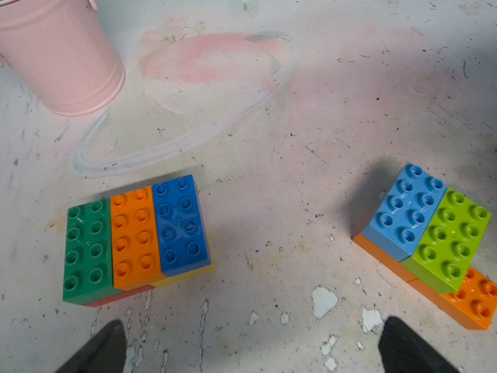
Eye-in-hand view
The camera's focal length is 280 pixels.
To bring the tool in line with the pink pen cup near x=38, y=31, nudge it left.
From the end effector fingertips to the lime brick near x=439, y=263 it is 6 inches.
The side of the gripper that the orange brick near x=135, y=235 is on is the left.
In my own camera frame, to point at the pink pen cup near x=38, y=31 I have to go up.
The approach depth from the fingertips to the pink pen cup near x=38, y=31 is about 7 inches.
